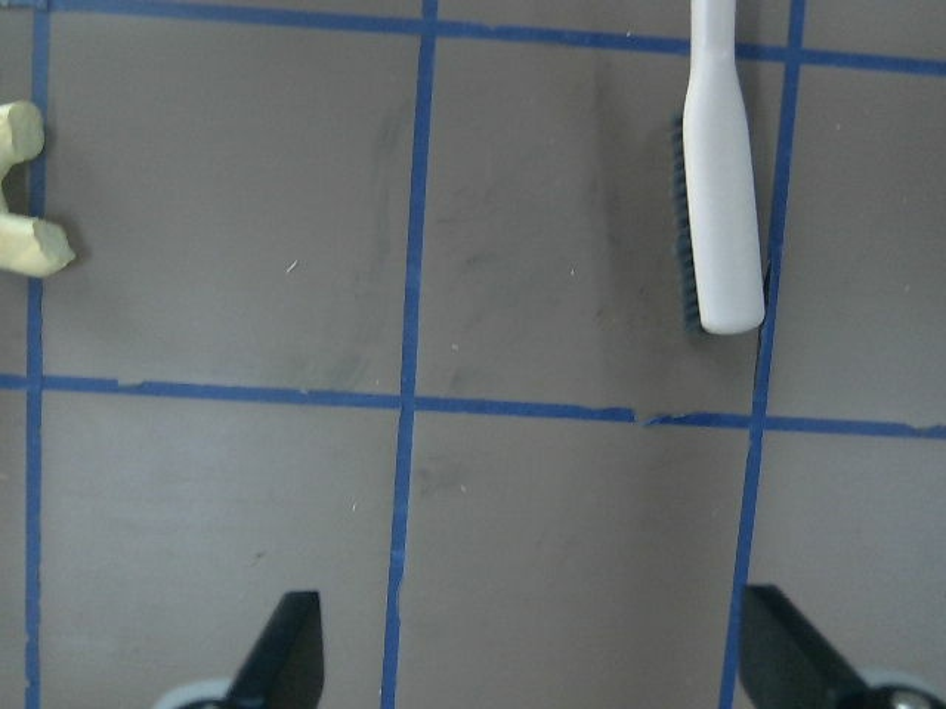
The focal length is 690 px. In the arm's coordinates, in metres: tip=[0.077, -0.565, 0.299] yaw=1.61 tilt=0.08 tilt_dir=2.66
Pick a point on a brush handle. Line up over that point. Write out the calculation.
Brush handle: pixel (717, 158)
Where the gripper would land: (480, 428)
Error right in the picture ≈ 0.136 m
Error up in the picture ≈ 0.159 m
Picture right, in the arm's axes = (cos(yaw), sin(yaw)) = (cos(1.61), sin(1.61)) = (-0.039, 0.999)
Picture up, in the arm's axes = (-sin(yaw), cos(yaw)) = (-0.999, -0.039)
Move = error right × picture right + error up × picture up = 0.136 × (-0.039, 0.999) + 0.159 × (-0.999, -0.039) = (-0.164, 0.130) m
Goal = tip + move = (0.077, -0.565) + (-0.164, 0.130) = (-0.087, -0.435) m
Length of the move = √((-0.164)² + 0.130²) = 0.209 m
Lined up before moving (within 0.02 m)? 0.209 ≥ 0.02, so no
